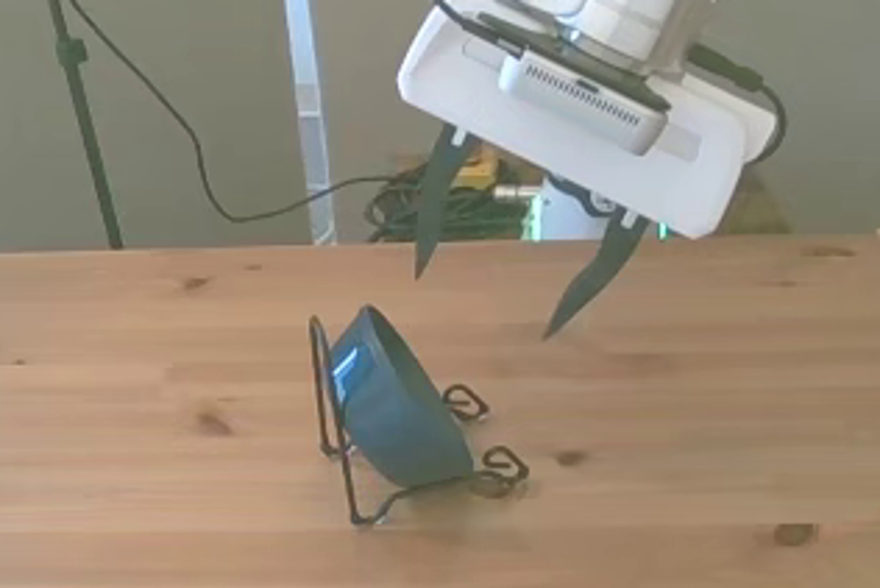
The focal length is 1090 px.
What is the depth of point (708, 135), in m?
0.595
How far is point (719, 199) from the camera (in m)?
0.606
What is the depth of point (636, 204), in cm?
61.8
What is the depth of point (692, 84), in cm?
59.1
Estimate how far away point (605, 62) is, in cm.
58.0
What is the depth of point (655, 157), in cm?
60.5
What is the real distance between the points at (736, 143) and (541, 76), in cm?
11.2
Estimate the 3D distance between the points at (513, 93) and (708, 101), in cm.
10.6
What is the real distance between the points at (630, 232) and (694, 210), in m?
0.039
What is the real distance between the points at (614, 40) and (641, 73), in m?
0.035
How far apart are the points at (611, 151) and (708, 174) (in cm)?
5.5
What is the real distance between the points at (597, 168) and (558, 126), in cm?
3.2
